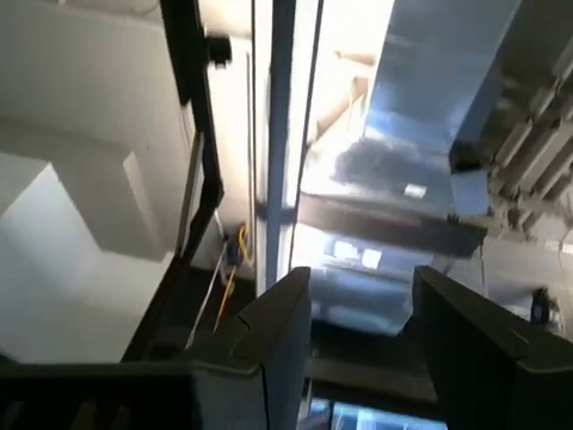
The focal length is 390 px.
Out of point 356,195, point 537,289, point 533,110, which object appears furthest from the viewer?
point 537,289

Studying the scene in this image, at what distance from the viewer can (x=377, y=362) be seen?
167.93 inches

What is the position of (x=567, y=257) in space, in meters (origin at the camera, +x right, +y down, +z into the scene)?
(2.262, 0.342, 2.869)

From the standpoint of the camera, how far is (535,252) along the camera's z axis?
9.589 ft

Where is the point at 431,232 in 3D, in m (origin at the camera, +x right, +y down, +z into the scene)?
(1.029, 0.122, 2.650)

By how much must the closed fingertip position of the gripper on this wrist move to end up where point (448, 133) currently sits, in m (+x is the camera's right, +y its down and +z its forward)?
(0.781, -0.426, 1.741)

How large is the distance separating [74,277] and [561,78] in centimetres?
463.0

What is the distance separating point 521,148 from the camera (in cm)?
216.2

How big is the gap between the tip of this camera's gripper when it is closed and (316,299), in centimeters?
394.8

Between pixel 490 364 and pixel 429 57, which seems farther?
pixel 429 57

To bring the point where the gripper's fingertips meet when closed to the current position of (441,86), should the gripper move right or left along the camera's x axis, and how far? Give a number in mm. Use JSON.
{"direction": "right", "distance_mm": 664}

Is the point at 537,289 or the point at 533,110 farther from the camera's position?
the point at 537,289

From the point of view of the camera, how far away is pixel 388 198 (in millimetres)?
2498

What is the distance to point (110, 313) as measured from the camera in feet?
14.14

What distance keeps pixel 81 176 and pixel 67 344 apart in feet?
5.28

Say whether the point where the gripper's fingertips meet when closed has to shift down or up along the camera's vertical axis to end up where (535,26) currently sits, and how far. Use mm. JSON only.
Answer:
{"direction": "up", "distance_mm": 837}

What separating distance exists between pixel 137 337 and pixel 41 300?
3657 mm

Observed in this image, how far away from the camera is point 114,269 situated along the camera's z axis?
471.0 centimetres

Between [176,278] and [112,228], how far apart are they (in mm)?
3884

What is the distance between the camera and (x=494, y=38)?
1436 millimetres

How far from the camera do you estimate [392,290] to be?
351.8cm

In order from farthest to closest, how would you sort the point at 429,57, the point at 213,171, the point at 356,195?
the point at 356,195, the point at 429,57, the point at 213,171

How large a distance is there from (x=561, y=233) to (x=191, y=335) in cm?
370.8

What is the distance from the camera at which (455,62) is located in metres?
1.55

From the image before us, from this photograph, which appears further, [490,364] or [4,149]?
[4,149]

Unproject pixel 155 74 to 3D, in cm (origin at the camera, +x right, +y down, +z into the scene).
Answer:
(-93.9, -102.0, 293.2)

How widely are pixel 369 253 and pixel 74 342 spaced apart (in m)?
2.97
